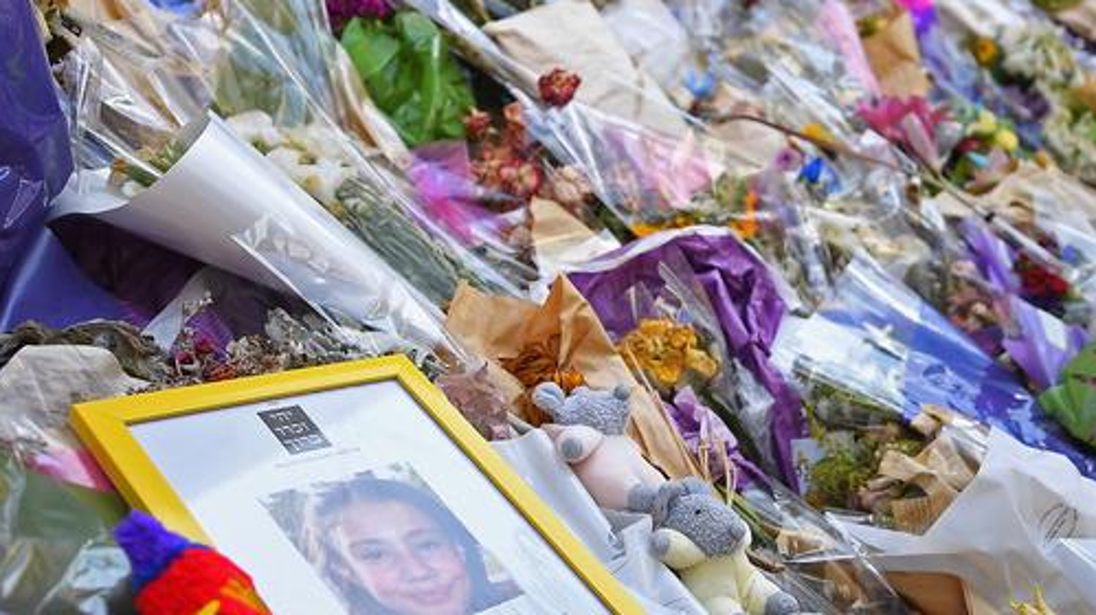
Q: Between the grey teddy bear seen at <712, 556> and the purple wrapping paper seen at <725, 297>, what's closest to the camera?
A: grey teddy bear
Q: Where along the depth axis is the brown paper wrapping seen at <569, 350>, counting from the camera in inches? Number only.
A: 42.3
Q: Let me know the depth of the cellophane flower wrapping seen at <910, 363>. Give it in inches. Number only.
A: 51.0
